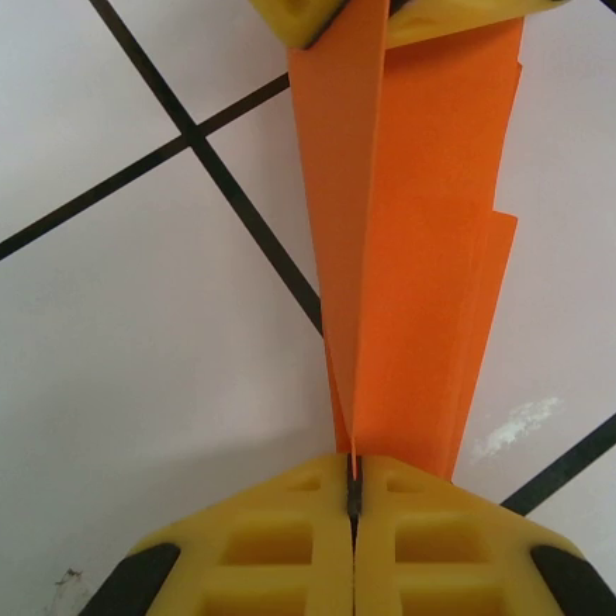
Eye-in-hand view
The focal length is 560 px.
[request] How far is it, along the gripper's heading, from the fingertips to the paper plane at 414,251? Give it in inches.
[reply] Still 1.3 in.
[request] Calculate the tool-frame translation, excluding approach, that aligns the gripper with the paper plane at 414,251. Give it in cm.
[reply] Shift 1.1 cm right and 2.9 cm up.
